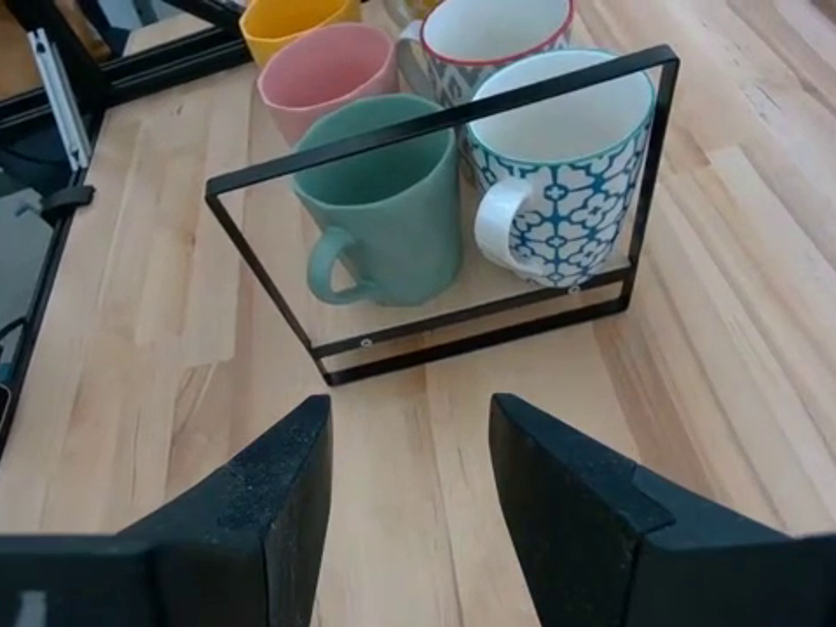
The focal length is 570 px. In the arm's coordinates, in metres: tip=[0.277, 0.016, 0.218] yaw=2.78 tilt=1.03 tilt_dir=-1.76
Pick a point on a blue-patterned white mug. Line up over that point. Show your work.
Blue-patterned white mug: at (555, 149)
Going straight down, the gripper lands at: (507, 616)
Offset right in the image ≈ 0.056 m
Offset up in the image ≈ 0.157 m
Image right, in the arm's axes = (cos(yaw), sin(yaw)) = (cos(2.78), sin(2.78)) = (-0.935, 0.354)
Image up, in the arm's axes = (-sin(yaw), cos(yaw)) = (-0.354, -0.935)
Move = offset right · image right + offset up · image up = 0.056 · (-0.935, 0.354) + 0.157 · (-0.354, -0.935) = (-0.108, -0.127) m
New position = tip + move = (0.277, 0.016) + (-0.108, -0.127) = (0.169, -0.111) m
Distance to move = √((-0.108)² + (-0.127)²) = 0.167 m
Lined up before the move (within 0.02 m)? 0.167 ≥ 0.02, so no
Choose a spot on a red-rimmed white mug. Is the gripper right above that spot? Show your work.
Red-rimmed white mug: at (475, 35)
Going straight down, the gripper lands at: (507, 616)
Offset right in the image ≈ 0.036 m (measured in the arm's xy plane; from this camera angle, the point appears left of the landing spot)
Offset up in the image ≈ 0.307 m
Image right, in the arm's axes = (cos(yaw), sin(yaw)) = (cos(2.78), sin(2.78)) = (-0.935, 0.354)
Image up, in the arm's axes = (-sin(yaw), cos(yaw)) = (-0.354, -0.935)
Move = offset right · image right + offset up · image up = 0.036 · (-0.935, 0.354) + 0.307 · (-0.354, -0.935) = (-0.142, -0.274) m
New position = tip + move = (0.277, 0.016) + (-0.142, -0.274) = (0.135, -0.258) m
Distance to move = √((-0.142)² + (-0.274)²) = 0.309 m
Lined up (within 0.02 m)? 0.309 ≥ 0.02, so no
